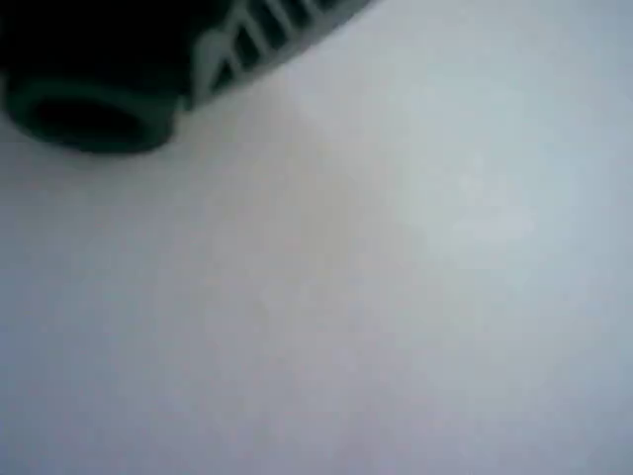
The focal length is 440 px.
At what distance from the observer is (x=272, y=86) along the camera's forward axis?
109 mm

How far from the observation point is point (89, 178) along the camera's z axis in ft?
0.38

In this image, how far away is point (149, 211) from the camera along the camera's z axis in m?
0.12

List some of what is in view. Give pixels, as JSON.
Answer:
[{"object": "black sleeve", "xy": [90, 113]}]

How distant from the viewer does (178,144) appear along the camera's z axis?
11.4 cm

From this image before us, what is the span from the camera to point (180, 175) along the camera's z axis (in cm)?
11.6
